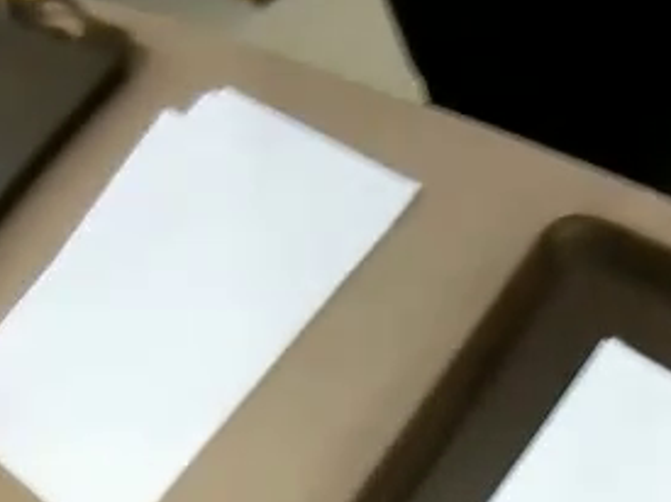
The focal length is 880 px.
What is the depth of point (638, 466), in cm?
43.7
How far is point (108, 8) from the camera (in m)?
0.770
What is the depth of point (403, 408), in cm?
50.1
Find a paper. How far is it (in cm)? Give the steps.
Pixel: (237, 215)
Edge pixels: (21, 481), (310, 129)
Size in pixels = √((310 − 21)² + (481 − 129)²) = 455 px
Physical size ≈ 32.1 cm
Distance = focal length × physical size ÷ size in pixels = 880 × 32.1 ÷ 455 = 62.1 cm
